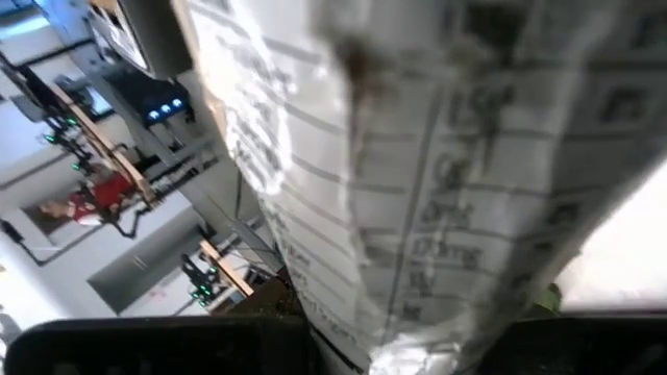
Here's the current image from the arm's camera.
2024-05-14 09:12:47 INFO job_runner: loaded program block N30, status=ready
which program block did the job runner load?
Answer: It loaded block N30.
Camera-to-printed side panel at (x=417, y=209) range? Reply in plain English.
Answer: Approximately 0.05 m.
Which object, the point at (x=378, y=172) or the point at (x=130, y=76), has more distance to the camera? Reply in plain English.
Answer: It would be the point at (x=130, y=76).
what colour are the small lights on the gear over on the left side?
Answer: They're mostly green, with a few blue ones on the dark box.
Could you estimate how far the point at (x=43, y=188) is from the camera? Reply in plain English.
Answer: The point at (x=43, y=188) sits about 3.09 m away.
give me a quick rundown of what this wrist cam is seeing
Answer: A blurry, shiny package with a printed table fills most of the view, right up against the camera, with dark gripper parts along the bottom edge. Behind it on the left is a lab-like room turned sideways, with a person in a red top and some equipment with small lights.
